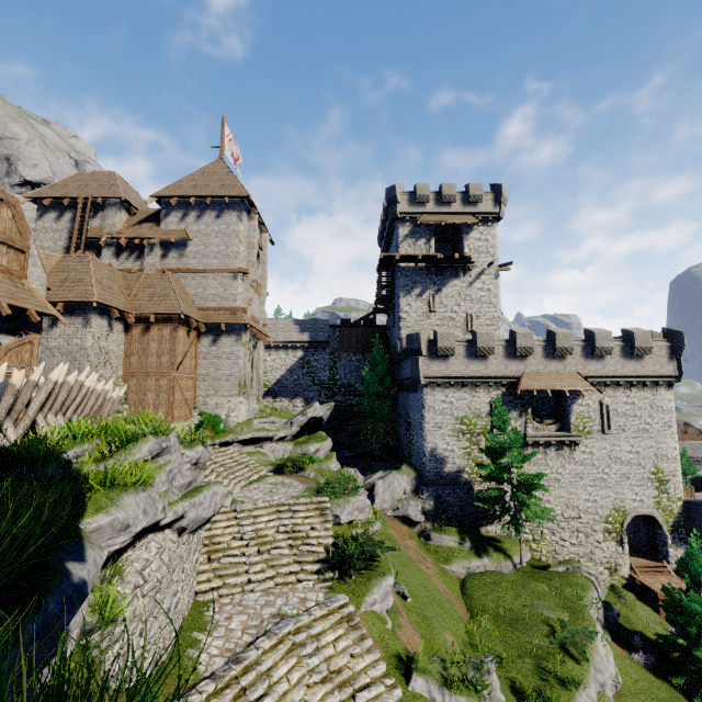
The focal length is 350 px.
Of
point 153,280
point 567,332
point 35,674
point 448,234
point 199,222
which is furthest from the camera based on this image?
point 448,234

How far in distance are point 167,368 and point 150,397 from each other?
6.37 ft

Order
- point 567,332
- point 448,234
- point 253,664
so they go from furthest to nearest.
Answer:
point 448,234 → point 567,332 → point 253,664

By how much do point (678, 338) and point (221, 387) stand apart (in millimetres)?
34196

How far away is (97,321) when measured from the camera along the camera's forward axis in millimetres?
18656

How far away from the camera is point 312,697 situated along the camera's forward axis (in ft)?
28.8

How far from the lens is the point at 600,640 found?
16.9 meters

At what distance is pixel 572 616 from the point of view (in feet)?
58.6

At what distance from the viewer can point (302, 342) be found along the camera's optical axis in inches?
1591

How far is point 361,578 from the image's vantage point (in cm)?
1276

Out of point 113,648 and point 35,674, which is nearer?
point 35,674

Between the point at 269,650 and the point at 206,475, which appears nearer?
the point at 269,650

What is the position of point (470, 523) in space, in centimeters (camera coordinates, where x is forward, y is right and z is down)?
(2528, 857, 1244)

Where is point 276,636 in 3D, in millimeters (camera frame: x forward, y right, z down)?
(9656, -2037, 7861)

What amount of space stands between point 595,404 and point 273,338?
1228 inches

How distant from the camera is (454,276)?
33.7 meters

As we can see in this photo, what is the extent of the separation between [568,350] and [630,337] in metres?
5.13

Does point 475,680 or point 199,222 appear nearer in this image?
point 475,680

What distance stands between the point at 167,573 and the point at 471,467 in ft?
73.9

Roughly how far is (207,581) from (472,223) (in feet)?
113

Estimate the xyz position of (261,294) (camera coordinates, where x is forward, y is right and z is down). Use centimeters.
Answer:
(2908, -741, -468)

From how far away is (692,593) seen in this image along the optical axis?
1781 cm

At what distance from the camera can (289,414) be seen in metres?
38.3
